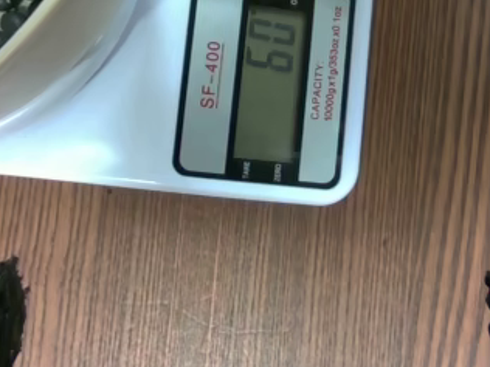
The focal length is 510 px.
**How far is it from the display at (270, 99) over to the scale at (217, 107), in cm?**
1.7 centimeters

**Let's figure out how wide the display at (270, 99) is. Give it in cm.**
2.0 centimeters

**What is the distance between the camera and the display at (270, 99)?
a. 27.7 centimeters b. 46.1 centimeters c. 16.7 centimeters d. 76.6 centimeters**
c

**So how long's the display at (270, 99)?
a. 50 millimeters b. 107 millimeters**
a

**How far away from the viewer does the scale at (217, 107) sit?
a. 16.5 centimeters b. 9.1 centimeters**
a

